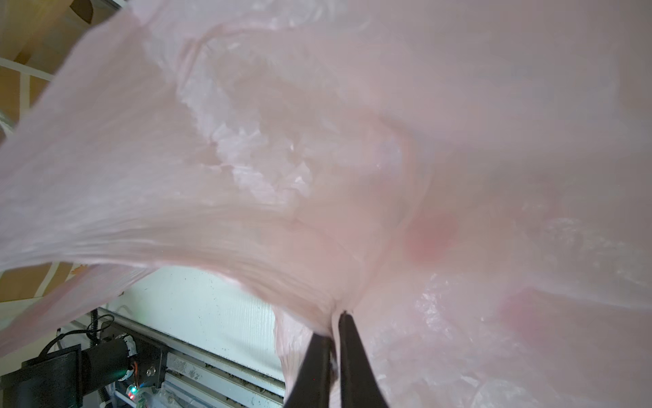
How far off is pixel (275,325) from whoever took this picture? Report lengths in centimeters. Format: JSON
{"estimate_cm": 30.4}
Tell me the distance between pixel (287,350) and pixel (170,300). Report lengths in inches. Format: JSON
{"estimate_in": 10.0}
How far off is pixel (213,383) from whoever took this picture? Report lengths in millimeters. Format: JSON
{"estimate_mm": 337}
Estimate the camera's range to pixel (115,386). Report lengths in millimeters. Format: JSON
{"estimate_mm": 388}
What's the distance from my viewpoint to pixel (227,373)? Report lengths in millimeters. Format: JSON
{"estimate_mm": 331}
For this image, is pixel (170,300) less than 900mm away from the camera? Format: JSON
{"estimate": true}
